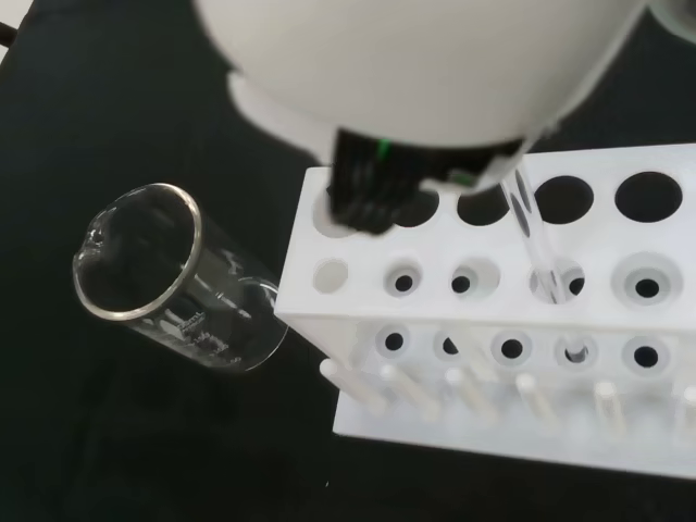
The z-distance from the camera to the point at (134, 233) is 0.333m.
The z-distance from the camera to the rack located at (480, 326) is 0.257m.
The z-distance from the camera to the rod located at (538, 241) is 0.236m.
The z-distance from the camera to the point at (201, 66) is 0.502m.
The z-distance from the camera to the point at (583, 504) is 0.281m.
The z-distance from the camera to the point at (527, 392) is 0.244m.
